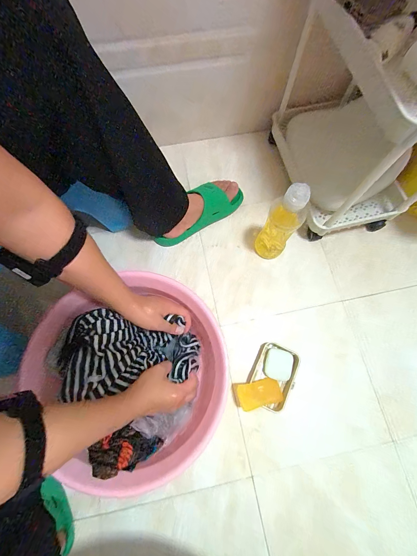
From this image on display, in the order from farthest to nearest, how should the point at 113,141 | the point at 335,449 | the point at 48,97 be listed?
the point at 335,449, the point at 113,141, the point at 48,97

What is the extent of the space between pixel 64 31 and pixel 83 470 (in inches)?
23.70

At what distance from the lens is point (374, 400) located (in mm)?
540

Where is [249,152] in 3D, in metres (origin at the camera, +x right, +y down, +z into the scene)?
(0.119, -0.365, 0.726)

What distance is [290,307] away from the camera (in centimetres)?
57.8

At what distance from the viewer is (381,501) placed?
0.468m

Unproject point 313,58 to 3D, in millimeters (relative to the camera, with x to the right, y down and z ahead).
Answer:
(202, -424, 484)

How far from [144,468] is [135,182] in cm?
48.8

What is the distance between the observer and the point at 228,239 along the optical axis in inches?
24.93

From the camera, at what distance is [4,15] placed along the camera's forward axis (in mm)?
265

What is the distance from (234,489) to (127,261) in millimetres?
535

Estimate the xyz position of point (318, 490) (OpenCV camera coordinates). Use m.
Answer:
(0.211, 0.410, 0.482)

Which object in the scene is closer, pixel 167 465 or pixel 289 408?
pixel 167 465

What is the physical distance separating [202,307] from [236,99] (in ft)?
1.769

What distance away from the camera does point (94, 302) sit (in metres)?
0.494

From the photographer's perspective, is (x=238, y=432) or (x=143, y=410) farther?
(x=238, y=432)

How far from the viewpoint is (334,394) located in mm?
561

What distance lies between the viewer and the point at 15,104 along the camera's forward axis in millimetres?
337

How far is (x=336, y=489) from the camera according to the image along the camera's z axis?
482 millimetres

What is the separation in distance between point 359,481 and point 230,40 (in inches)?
35.70

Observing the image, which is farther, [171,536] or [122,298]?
[171,536]

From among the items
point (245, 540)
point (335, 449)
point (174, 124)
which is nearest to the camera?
point (245, 540)

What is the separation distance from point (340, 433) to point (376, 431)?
0.232ft
